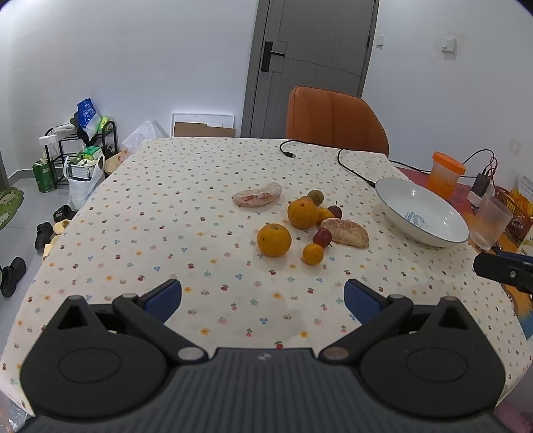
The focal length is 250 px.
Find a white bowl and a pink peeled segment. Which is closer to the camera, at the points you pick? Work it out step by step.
White bowl: at (417, 211), depth ≈ 43.1 cm
Pink peeled segment: at (263, 196), depth ≈ 36.3 cm
Depths: 36.3 < 43.1
Closer: pink peeled segment
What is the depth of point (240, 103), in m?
1.66
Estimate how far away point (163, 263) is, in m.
0.26
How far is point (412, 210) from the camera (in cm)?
43.1
